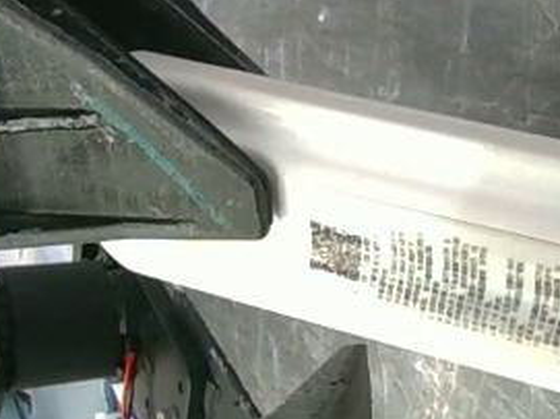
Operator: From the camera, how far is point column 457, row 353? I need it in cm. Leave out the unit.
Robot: 16.6
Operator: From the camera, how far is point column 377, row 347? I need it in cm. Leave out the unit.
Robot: 27.7
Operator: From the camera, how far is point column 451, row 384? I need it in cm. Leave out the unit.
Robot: 24.0
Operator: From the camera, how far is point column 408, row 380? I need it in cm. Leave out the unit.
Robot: 26.1
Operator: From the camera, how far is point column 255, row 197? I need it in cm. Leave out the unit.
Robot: 17.1
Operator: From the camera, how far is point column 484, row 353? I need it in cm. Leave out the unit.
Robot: 16.3
